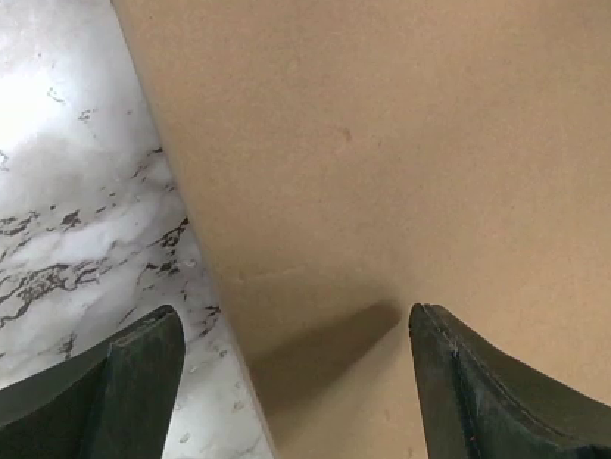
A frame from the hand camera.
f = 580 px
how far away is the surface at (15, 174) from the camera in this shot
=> About 0.15 m
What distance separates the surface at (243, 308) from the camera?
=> About 0.14 m
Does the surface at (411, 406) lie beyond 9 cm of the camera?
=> Yes
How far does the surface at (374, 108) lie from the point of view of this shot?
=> About 0.13 m
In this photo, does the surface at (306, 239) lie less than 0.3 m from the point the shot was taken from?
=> Yes
